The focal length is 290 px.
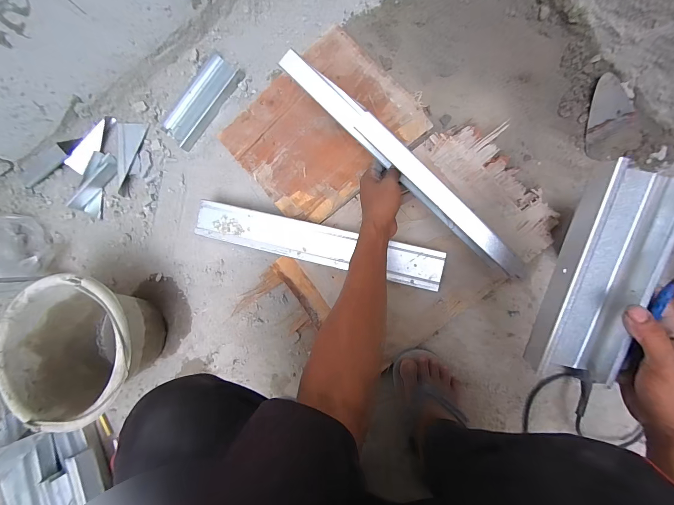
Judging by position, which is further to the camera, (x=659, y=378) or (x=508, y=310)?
(x=508, y=310)

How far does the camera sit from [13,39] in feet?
1.680

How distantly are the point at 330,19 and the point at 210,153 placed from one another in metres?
0.399

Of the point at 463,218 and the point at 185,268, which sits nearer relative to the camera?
the point at 463,218

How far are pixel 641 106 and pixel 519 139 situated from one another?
0.203m

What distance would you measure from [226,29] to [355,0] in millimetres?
298

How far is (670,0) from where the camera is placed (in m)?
0.425

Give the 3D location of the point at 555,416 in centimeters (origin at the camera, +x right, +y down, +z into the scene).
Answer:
(39.6, 29.7, 53.2)

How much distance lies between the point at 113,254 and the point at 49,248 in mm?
149

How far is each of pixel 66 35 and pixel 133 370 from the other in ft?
2.119

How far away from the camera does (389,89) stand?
1.973 ft

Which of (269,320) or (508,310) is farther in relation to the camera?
(269,320)

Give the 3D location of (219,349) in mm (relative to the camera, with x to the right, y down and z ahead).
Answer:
(-257, 211, 641)

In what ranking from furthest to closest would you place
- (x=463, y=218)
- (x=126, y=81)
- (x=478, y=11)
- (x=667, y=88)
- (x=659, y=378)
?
(x=126, y=81) → (x=478, y=11) → (x=667, y=88) → (x=463, y=218) → (x=659, y=378)

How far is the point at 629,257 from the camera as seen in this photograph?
30.3cm

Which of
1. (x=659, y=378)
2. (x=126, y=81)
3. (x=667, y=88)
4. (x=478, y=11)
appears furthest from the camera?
(x=126, y=81)

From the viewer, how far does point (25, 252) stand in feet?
2.394

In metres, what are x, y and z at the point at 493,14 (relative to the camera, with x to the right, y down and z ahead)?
(0.315, -0.479, 0.590)

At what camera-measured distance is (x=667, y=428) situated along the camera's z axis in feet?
0.875

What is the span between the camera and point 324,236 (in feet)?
1.886

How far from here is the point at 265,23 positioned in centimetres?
66.9

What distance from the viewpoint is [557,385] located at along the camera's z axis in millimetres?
531

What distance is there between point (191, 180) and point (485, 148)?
0.629 metres
